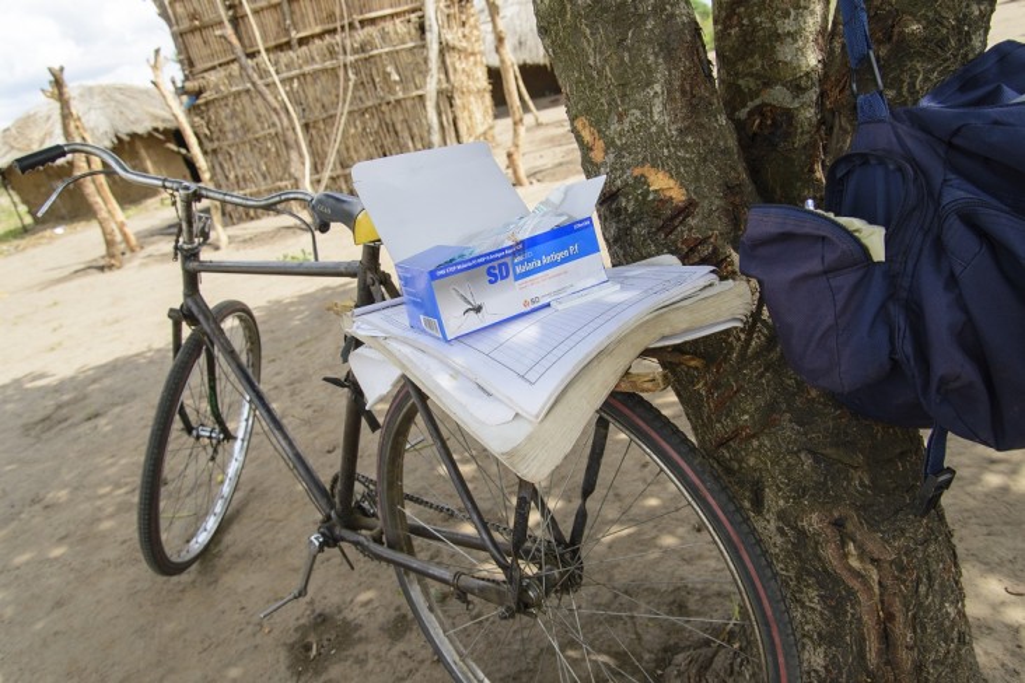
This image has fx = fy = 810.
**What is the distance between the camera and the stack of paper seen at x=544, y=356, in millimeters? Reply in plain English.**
From the lens, the stack of paper seen at x=544, y=356 is about 693 millimeters away.

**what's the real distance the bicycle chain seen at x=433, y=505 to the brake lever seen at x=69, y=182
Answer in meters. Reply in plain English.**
The segment joining the bicycle chain seen at x=433, y=505 and the brake lever seen at x=69, y=182 has a length of 0.744 meters.

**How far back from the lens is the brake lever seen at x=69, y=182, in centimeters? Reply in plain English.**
The brake lever seen at x=69, y=182 sits 124.2 centimeters from the camera.

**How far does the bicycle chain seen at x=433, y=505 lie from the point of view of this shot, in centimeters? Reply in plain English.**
The bicycle chain seen at x=433, y=505 is at a depth of 116.1 centimeters.

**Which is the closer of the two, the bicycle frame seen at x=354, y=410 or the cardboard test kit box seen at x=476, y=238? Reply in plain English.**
Comparing the bicycle frame seen at x=354, y=410 and the cardboard test kit box seen at x=476, y=238, the smaller distance from the camera belongs to the cardboard test kit box.

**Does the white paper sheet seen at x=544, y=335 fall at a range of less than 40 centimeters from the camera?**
No

